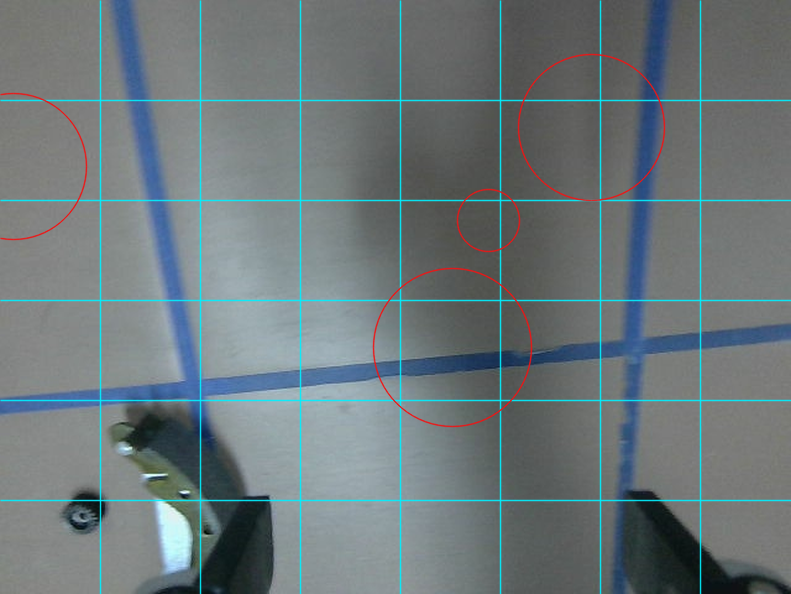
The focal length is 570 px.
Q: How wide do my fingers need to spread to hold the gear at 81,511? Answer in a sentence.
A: That'd be about 0.020 metres.
